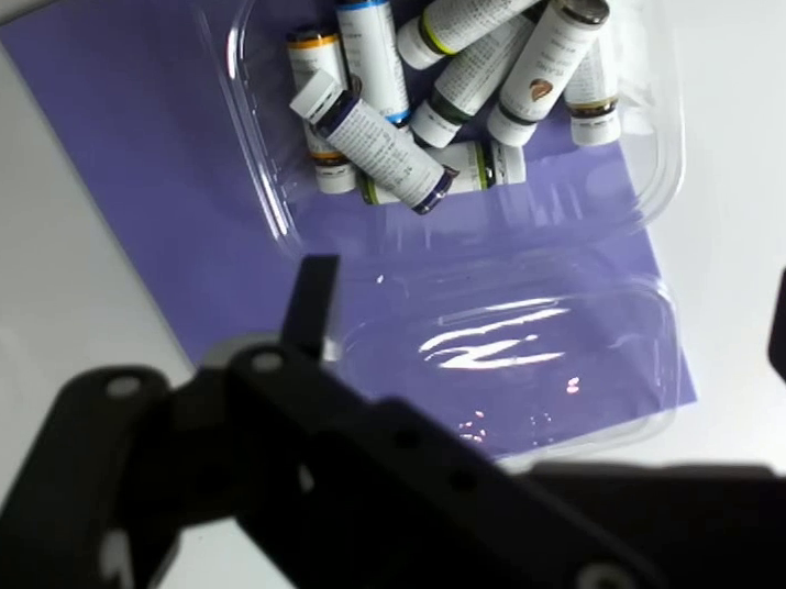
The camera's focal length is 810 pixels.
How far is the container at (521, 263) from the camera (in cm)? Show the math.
Physical size: about 21.4 cm
Opposite edges: (257, 199), (684, 144)
Size in the image = sqrt((684 - 257)^2 + (199 - 144)^2) = 431 px
Depth = focal length * physical size / size in the image = 810 * 21.4 / 431 = 40.2 cm
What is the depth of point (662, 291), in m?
0.427
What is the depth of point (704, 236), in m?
0.416
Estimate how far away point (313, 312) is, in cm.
13.2
